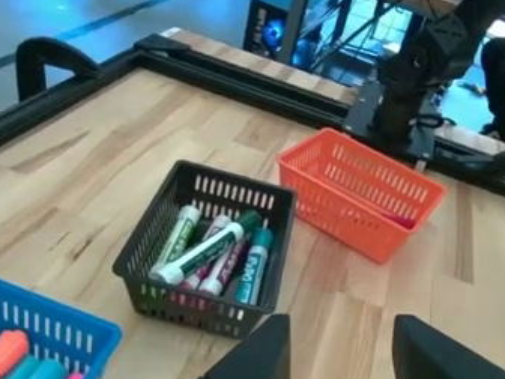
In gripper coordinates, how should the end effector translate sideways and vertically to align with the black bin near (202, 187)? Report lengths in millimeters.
left: 102 millimeters, down: 39 millimeters

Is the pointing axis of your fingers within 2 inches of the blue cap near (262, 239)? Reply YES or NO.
NO

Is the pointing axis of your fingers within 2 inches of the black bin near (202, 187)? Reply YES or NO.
NO

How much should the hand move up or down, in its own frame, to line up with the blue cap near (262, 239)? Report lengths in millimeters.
down: 80 millimeters

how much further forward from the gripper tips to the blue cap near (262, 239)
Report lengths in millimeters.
approx. 315 millimeters

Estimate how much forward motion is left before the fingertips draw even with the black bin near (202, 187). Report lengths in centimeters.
approx. 34.4 centimeters

